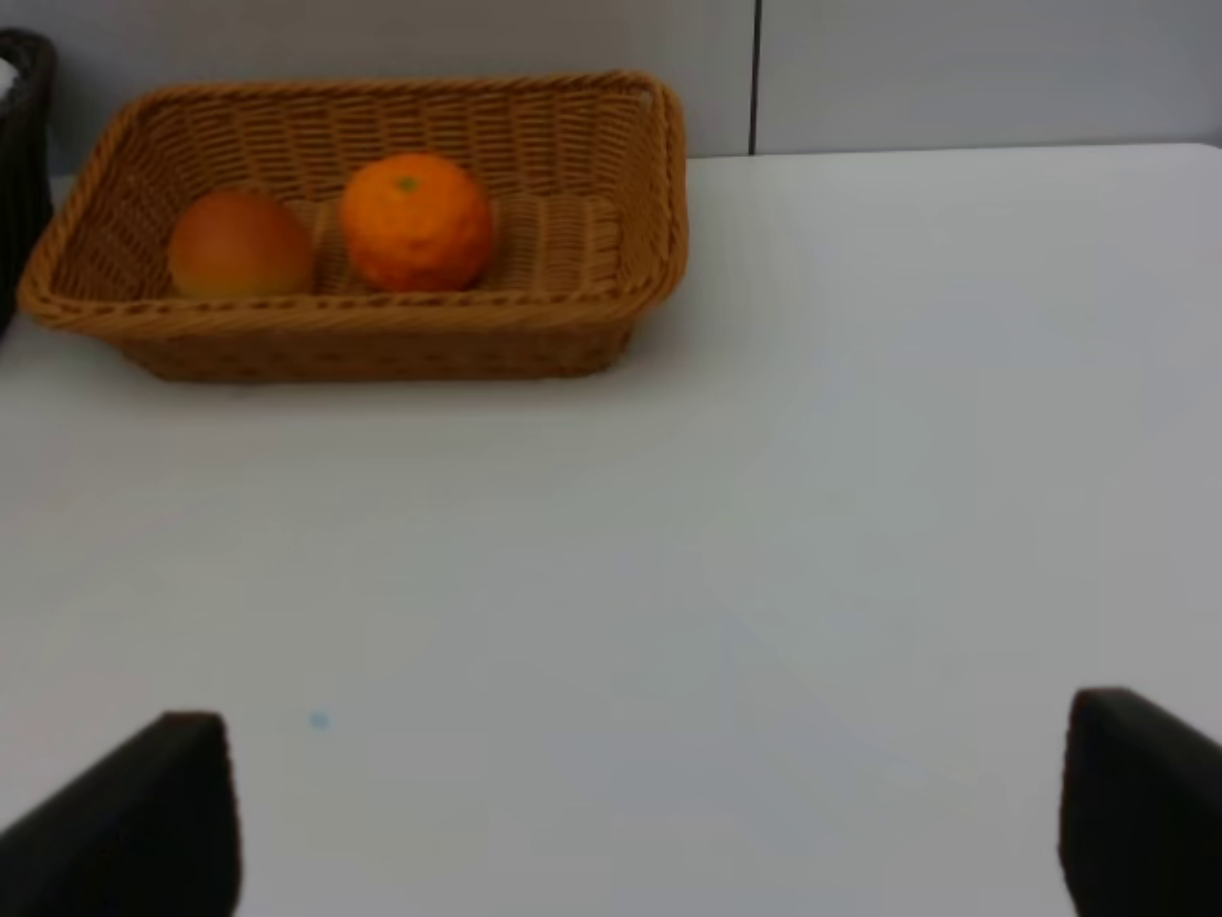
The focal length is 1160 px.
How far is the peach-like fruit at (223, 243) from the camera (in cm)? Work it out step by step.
Real size ~ 6.5 cm
Edge pixels: (168, 247), (309, 238)
Size in pixels = sqrt((309 - 168)**2 + (247 - 238)**2) = 141 px
Distance from the camera = focal length * real size / size in pixels = 1160 * 6.5 / 141 = 53.5 cm
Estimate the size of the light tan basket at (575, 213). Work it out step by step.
Real size ~ 30.4 cm
Edge pixels: (41, 241), (686, 221)
Size in pixels = sqrt((686 - 41)**2 + (241 - 221)**2) = 645 px
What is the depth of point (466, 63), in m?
0.662
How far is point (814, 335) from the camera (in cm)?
57.5
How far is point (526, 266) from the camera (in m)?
0.618
